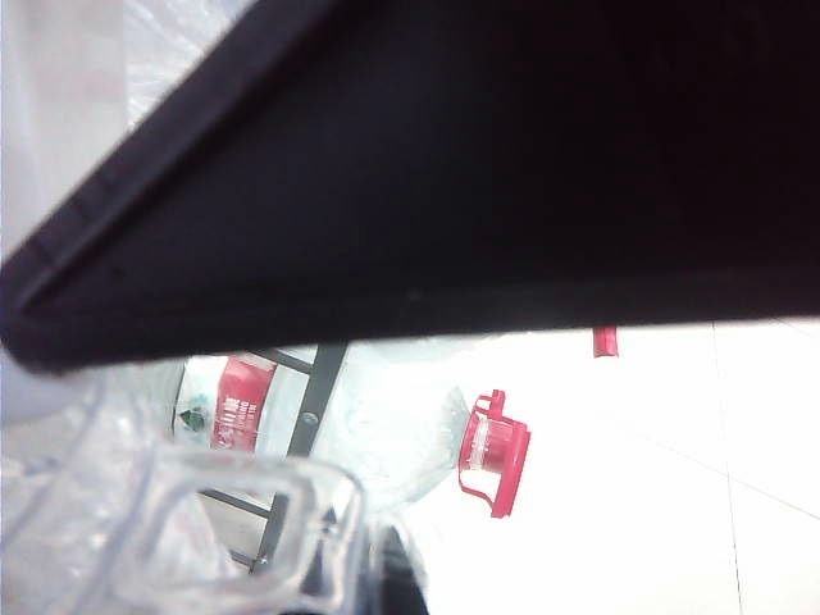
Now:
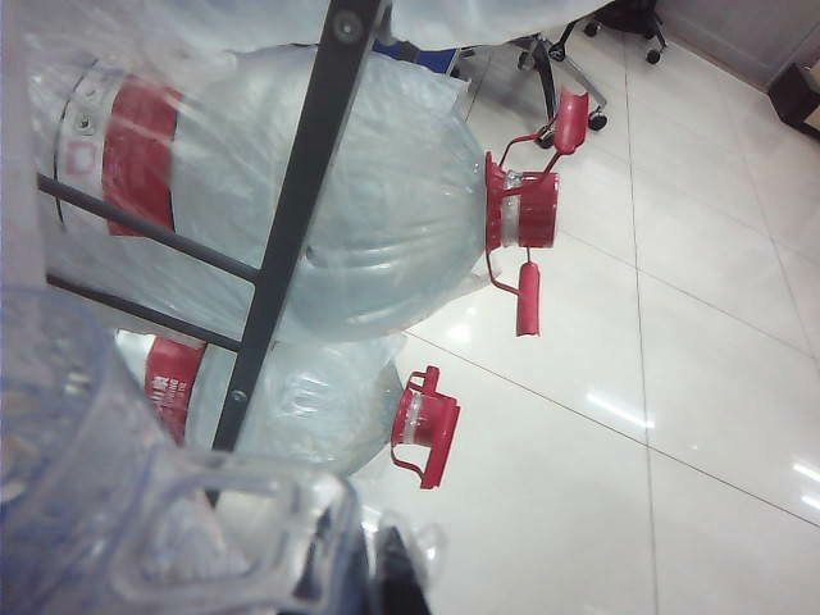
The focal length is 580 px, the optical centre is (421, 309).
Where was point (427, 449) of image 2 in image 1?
[496, 476]
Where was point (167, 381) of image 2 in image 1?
[238, 403]
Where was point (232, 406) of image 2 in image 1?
[303, 428]
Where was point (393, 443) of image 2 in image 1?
[460, 469]
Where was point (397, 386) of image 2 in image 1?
[463, 410]
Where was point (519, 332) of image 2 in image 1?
[596, 354]
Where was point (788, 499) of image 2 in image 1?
out of view
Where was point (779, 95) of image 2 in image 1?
out of view
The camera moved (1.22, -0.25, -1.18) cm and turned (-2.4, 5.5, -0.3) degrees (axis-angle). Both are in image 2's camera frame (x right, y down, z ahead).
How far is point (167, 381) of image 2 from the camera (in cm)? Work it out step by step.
Match in image 1: (238, 403)
Lens distortion: small
With the camera's turn undone = (238, 403) rotated by (2.4, -5.5, 0.3) degrees = (176, 380)
Parallax in x = 176 − 167 = 9 px, too small to triangulate
Depth ≈ 63.1 cm
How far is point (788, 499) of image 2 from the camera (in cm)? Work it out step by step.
Match in image 1: out of view, so can't triangulate
Depth ≈ 124.6 cm
